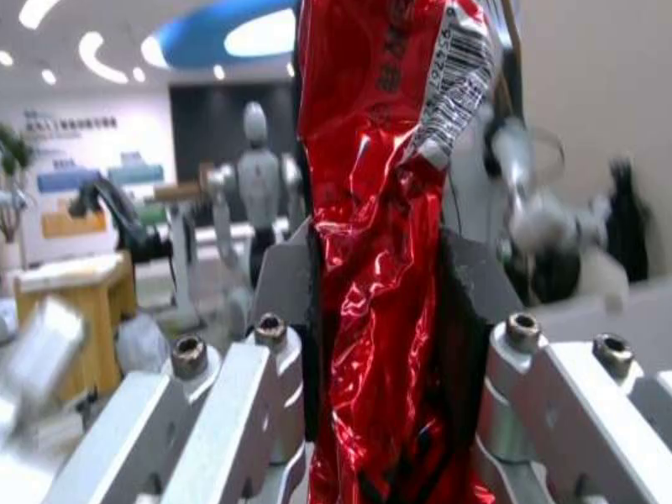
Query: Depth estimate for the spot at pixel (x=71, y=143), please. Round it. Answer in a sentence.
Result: The distance from the camera to the spot at pixel (x=71, y=143) is 553 cm.
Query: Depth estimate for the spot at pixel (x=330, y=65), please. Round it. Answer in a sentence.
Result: The distance from the camera to the spot at pixel (x=330, y=65) is 11 cm.
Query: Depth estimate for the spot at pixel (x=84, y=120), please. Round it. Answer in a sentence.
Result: The distance from the camera to the spot at pixel (x=84, y=120) is 554 cm.
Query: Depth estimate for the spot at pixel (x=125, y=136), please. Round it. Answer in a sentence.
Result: The distance from the camera to the spot at pixel (x=125, y=136) is 559 cm.
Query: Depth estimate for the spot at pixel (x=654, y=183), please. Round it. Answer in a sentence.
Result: The distance from the camera to the spot at pixel (x=654, y=183) is 158 cm.
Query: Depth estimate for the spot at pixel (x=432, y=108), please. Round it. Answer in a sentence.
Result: The distance from the camera to the spot at pixel (x=432, y=108) is 11 cm.
